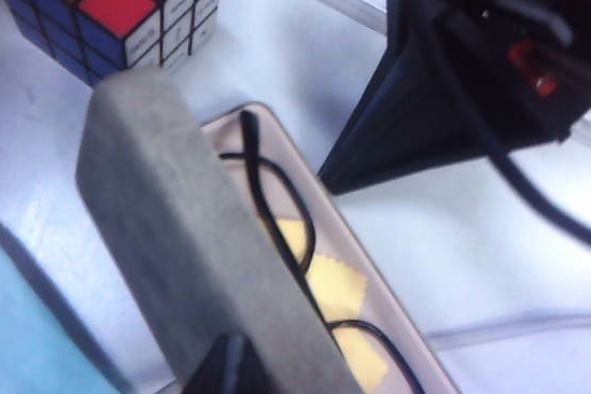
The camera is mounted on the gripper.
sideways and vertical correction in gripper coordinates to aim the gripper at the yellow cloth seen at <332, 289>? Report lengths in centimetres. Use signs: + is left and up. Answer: [-2.8, -6.3]
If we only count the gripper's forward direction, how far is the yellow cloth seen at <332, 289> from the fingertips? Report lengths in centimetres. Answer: 7.7
